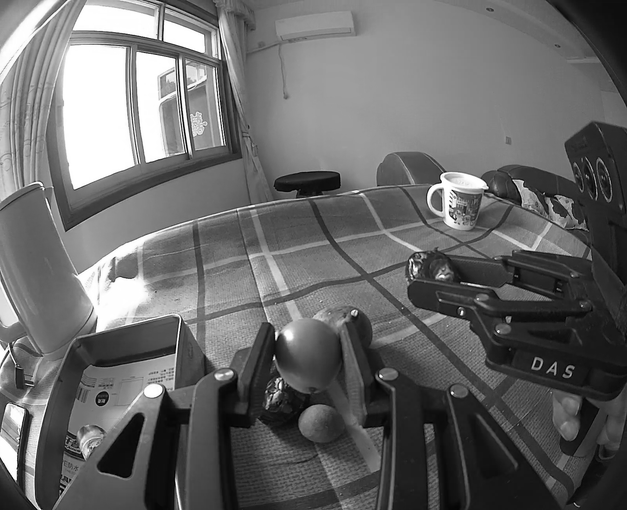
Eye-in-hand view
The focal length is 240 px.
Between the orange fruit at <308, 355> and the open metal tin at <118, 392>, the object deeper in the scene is the open metal tin.
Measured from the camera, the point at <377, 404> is 67 mm away.
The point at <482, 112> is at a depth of 1618 mm.
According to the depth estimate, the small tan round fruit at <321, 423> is 121 mm from the camera.
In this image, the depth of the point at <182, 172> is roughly 1356 mm.
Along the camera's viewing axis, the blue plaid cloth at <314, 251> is 354 mm out.
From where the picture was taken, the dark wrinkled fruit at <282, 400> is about 133 mm away.
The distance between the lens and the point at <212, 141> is 1894 mm.
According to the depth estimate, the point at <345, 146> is 2184 mm from the camera.
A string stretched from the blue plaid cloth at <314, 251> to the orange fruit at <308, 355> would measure 259 mm.
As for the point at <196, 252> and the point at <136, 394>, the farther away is the point at <196, 252>.
